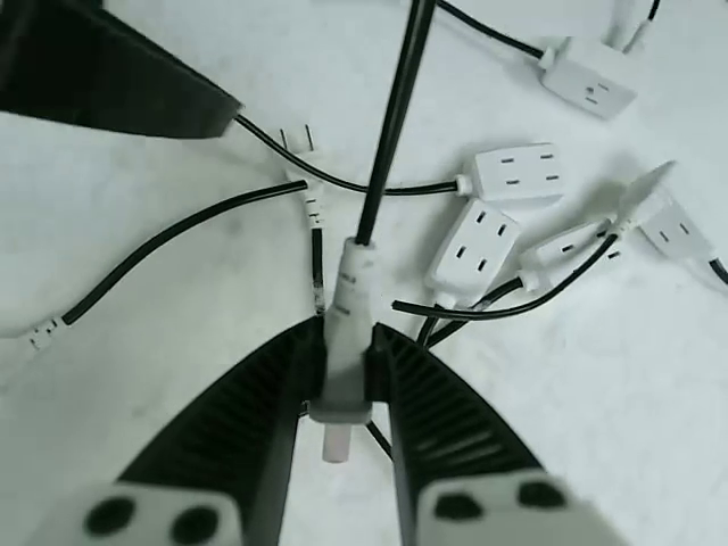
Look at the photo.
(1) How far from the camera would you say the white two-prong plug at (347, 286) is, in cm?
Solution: 12.1 centimeters from the camera.
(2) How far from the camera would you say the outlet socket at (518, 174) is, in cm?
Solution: 26.9 centimeters from the camera.
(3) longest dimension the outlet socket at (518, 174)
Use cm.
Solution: 5.1 centimeters end to end.
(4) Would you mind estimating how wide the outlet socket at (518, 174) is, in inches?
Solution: 1.2 inches
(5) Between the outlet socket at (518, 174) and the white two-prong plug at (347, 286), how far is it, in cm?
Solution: ~17.8 centimeters
